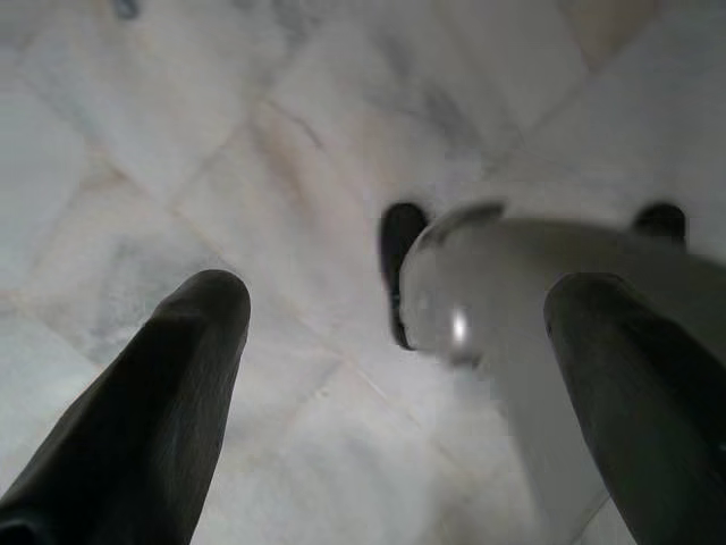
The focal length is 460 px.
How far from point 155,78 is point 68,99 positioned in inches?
4.72

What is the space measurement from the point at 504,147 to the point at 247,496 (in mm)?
595

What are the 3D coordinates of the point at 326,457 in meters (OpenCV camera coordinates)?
(-0.054, 0.260, 0.644)

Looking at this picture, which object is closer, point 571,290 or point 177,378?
point 177,378

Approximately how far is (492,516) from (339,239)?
0.45 meters

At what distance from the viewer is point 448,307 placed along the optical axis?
25.4cm

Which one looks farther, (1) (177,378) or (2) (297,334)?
(2) (297,334)

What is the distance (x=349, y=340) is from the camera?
0.62 meters

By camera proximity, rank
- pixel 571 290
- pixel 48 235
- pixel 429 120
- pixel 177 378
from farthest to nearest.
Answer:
1. pixel 48 235
2. pixel 429 120
3. pixel 571 290
4. pixel 177 378

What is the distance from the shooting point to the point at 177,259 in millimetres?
614

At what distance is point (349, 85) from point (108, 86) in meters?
0.31

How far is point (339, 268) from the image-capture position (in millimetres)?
602

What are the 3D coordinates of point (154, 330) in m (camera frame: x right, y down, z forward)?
(-0.033, 0.009, 0.072)

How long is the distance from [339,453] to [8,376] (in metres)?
0.49

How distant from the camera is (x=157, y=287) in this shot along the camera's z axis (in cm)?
62.1

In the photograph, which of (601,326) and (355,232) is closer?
(601,326)

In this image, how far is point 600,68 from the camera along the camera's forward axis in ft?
1.80

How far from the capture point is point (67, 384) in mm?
650

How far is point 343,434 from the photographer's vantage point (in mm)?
637

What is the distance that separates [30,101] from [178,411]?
0.71 metres

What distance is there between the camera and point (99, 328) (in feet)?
2.08

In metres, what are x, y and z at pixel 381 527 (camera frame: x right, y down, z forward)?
(0.025, 0.367, 0.656)

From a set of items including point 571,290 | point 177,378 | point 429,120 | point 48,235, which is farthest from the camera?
point 48,235
